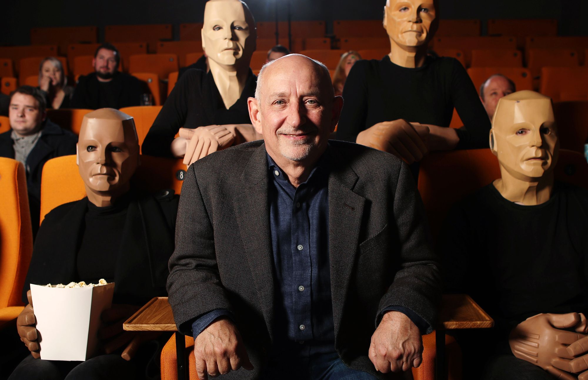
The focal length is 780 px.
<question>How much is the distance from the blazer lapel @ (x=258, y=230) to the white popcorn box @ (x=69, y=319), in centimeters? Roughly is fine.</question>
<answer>46 cm</answer>
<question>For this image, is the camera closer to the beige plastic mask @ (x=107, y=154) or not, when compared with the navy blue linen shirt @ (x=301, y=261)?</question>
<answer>no</answer>
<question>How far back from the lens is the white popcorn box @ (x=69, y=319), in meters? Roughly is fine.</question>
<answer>1.69 m</answer>
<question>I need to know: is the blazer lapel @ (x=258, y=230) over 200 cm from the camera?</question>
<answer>no</answer>
